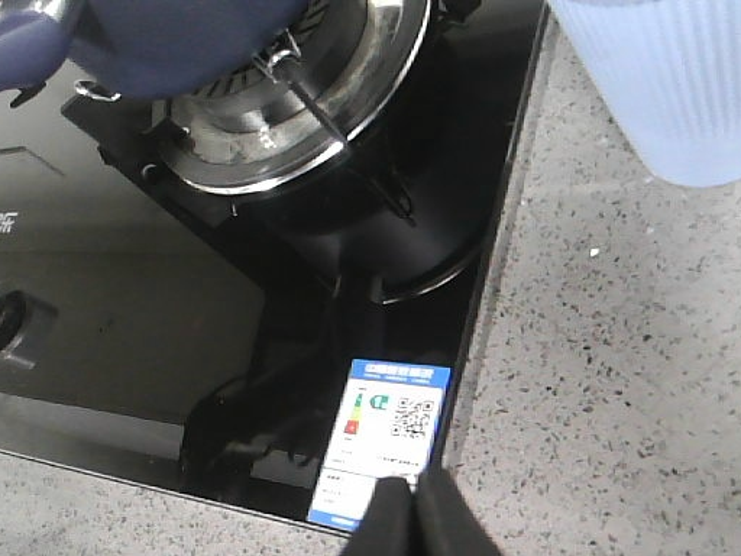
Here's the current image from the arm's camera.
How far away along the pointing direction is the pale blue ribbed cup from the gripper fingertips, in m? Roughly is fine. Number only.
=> 0.11
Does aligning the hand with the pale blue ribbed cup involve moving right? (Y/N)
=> Y
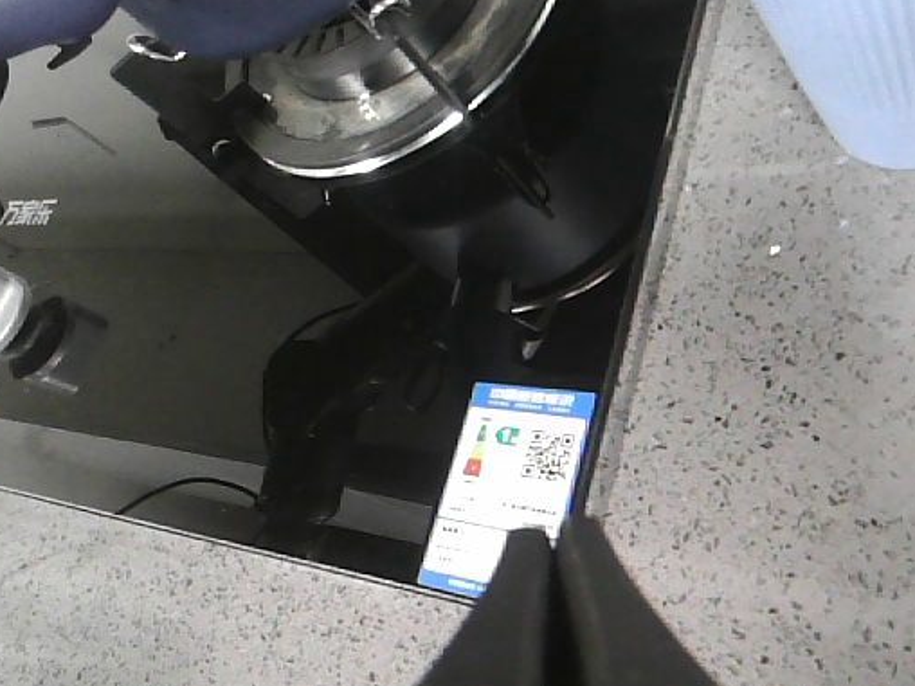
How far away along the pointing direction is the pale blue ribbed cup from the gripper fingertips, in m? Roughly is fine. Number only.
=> 0.11
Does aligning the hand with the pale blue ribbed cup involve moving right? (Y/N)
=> Y
